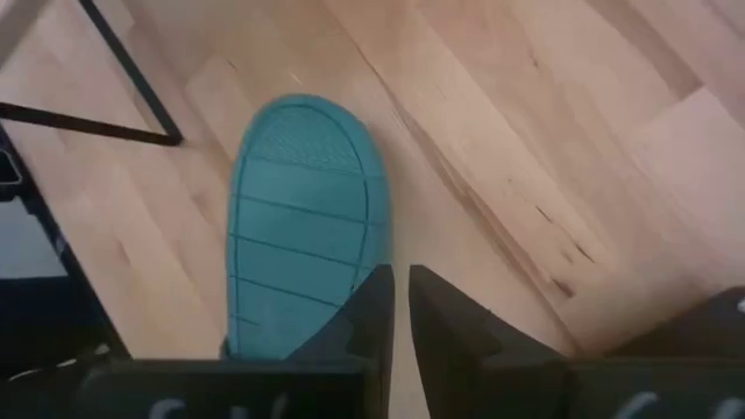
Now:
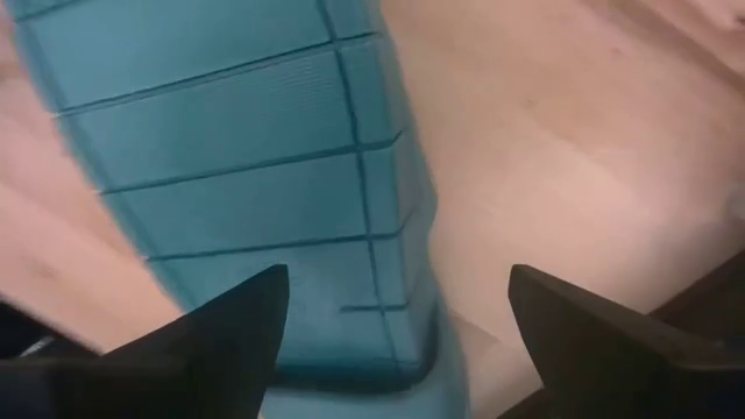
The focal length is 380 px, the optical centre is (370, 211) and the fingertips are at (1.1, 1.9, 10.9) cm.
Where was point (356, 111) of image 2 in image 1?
[363, 252]
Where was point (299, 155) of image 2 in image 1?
[327, 257]
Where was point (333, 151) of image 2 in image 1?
[345, 262]
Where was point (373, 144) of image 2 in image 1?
[365, 267]
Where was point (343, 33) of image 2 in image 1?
[371, 219]
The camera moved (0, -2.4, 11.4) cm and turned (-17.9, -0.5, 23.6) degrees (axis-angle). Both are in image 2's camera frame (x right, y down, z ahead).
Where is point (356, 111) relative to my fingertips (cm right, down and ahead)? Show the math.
Same point in image 1: (363, 252)
Lens distortion: small, but the parallax is too slight for a reliable depth
Depth ≈ 10.6 cm
Right of the camera = (x − centre x) × depth / focal length = (356 − 370) × 10.6 / 380 = -0.4 cm
Down from the camera = (y − centre y) × depth / focal length = (111 − 211) × 10.6 / 380 = -2.8 cm
From the fingertips = (right, down, depth) − fingertips = (-0.4, -2.8, 10.6) − (1.1, 1.9, 10.9) = (-1.5, -4.7, -0.3) cm
Between the fingers? no
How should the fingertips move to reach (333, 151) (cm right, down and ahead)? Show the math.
Same point in image 1: (345, 262)
Lens distortion: small, but the parallax is too slight for a reliable depth
Depth ≈ 11.1 cm
Right of the camera = (x − centre x) × depth / focal length = (333 − 370) × 11.1 / 380 = -1.1 cm
Down from the camera = (y − centre y) × depth / focal length = (151 − 211) × 11.1 / 380 = -1.8 cm
From the fingertips = (right, down, depth) − fingertips = (-1.1, -1.8, 11.1) − (1.1, 1.9, 10.9) = (-2.2, -3.7, 0.2) cm
Between the fingers? no
